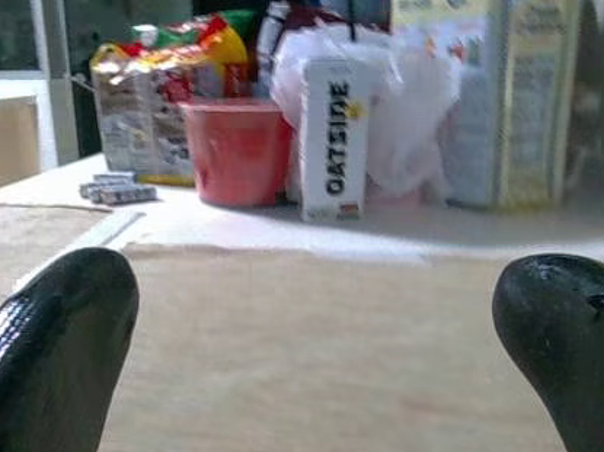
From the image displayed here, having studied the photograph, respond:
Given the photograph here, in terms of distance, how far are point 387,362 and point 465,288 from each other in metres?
0.095

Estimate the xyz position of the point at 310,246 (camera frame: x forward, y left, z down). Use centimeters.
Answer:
(37.6, -0.5, 1.3)

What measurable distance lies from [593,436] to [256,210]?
40.3 centimetres

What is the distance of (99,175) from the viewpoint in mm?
587

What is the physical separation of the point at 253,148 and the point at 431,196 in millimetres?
147

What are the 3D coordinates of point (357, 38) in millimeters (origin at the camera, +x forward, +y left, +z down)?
(474, -43, -149)

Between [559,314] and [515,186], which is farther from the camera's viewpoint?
[515,186]

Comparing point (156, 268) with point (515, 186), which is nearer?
point (156, 268)

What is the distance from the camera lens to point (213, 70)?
0.549 m

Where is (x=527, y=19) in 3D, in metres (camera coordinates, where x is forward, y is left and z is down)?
(0.427, -0.159, -0.146)

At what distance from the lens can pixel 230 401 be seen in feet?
0.650

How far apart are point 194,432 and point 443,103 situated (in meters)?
0.317

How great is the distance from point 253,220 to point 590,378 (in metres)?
0.372

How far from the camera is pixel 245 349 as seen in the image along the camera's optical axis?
235mm

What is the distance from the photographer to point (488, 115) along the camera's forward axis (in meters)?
0.444

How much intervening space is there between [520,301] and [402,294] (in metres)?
0.200

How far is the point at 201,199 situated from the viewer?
20.11 inches

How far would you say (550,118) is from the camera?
461 millimetres

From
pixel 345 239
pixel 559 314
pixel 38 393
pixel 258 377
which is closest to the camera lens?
pixel 38 393

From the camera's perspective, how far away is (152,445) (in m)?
0.174

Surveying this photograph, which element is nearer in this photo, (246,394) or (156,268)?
(246,394)

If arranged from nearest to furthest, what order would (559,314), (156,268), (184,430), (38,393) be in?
(38,393) < (559,314) < (184,430) < (156,268)

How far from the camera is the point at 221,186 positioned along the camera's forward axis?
0.480m
